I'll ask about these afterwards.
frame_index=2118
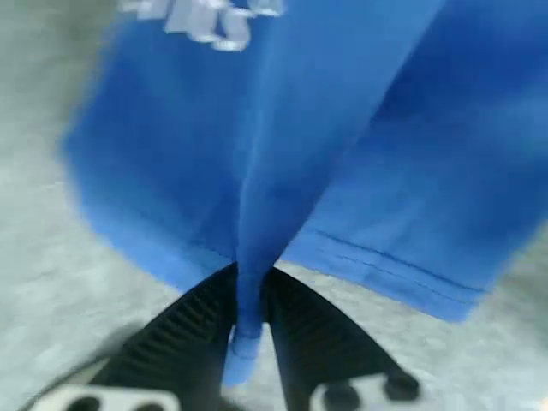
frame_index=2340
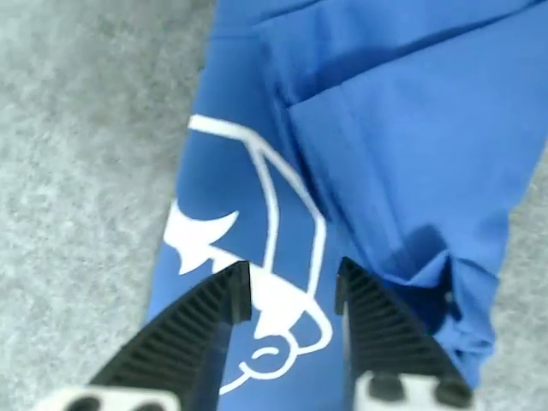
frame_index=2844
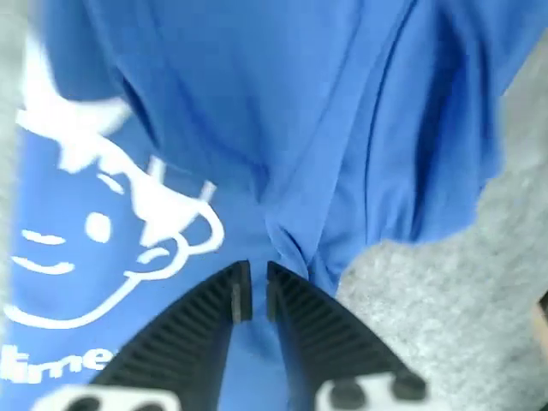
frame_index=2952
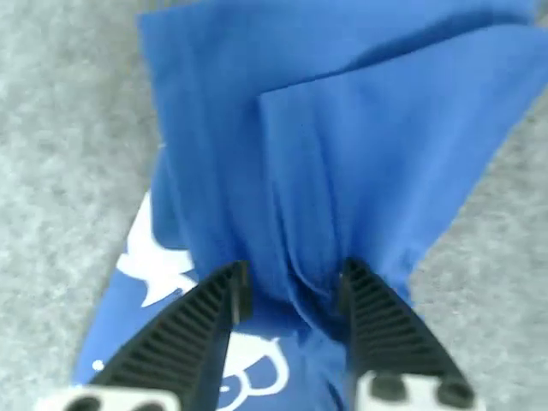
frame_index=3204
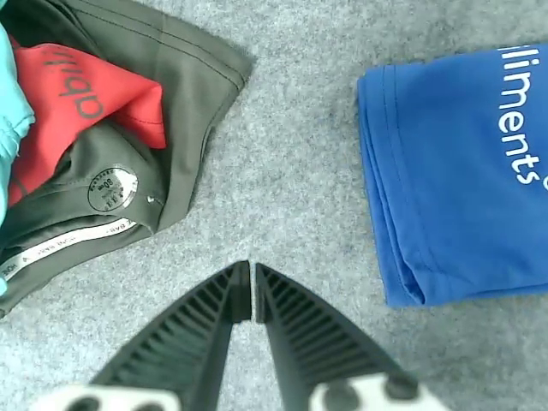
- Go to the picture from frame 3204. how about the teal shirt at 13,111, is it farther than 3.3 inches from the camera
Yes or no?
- Yes.
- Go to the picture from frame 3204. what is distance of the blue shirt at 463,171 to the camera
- Approximately 8.9 inches.
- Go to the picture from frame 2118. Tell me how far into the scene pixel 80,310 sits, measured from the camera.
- Estimated at 7.2 inches.
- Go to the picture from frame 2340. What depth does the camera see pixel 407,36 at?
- The depth is 5.6 inches.
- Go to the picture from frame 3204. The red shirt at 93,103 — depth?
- About 7.8 inches from the camera.
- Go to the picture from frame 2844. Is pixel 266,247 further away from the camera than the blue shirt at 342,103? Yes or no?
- Yes.
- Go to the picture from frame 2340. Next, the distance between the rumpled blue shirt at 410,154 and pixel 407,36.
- roughly 1.7 inches
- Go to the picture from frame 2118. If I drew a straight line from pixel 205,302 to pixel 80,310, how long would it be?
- The distance is about 4.2 inches.
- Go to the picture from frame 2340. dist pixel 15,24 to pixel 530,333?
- Straight line: 10.1 inches.
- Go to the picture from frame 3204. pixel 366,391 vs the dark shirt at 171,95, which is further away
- Probably the dark shirt at 171,95.
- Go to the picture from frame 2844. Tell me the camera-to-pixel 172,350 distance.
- It's about 3.5 inches away.
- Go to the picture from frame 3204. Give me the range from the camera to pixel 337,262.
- Looks like 9.8 inches.
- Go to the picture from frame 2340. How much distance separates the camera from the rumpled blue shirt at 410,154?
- It's about 5.6 inches away.
